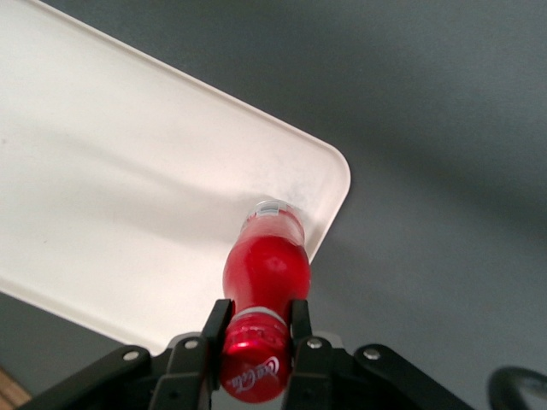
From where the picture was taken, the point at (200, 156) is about 306 mm away.
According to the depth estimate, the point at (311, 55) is 291 mm from the camera.
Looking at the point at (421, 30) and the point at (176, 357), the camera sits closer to the point at (176, 357).
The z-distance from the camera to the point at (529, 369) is 353 mm.
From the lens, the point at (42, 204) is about 313 mm away.
